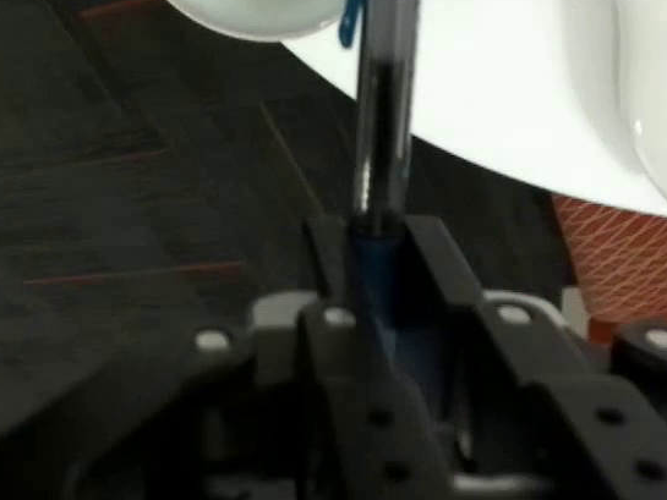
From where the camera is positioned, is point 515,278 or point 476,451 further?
point 515,278

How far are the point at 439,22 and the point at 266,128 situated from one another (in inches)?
40.33

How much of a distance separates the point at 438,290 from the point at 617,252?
0.723m

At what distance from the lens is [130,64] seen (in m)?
1.420

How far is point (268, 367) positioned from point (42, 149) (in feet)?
5.299

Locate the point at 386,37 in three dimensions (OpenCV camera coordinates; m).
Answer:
(0.009, -0.036, 0.152)

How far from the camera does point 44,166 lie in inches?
65.97

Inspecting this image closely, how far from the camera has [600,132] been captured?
48.0cm

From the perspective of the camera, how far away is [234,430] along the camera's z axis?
0.122 meters

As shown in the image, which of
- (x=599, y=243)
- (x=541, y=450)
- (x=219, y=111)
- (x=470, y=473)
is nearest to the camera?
(x=541, y=450)

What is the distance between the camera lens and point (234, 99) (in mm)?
1425

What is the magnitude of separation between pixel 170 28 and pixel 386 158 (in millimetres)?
1251

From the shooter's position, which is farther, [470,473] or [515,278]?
[515,278]

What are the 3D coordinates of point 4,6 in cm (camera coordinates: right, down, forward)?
(-53.7, -39.8, 138.9)

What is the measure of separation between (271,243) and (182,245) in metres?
0.195

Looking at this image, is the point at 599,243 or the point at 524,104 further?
the point at 599,243

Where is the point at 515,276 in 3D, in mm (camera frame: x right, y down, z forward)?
(307, 43, 1616)

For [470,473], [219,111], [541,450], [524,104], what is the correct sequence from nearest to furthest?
[541,450], [470,473], [524,104], [219,111]

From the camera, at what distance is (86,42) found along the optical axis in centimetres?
140.5

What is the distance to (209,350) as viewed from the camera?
119 millimetres

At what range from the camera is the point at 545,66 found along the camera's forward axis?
0.458 m

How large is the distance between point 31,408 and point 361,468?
8.529 ft

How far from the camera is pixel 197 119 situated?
1479 millimetres
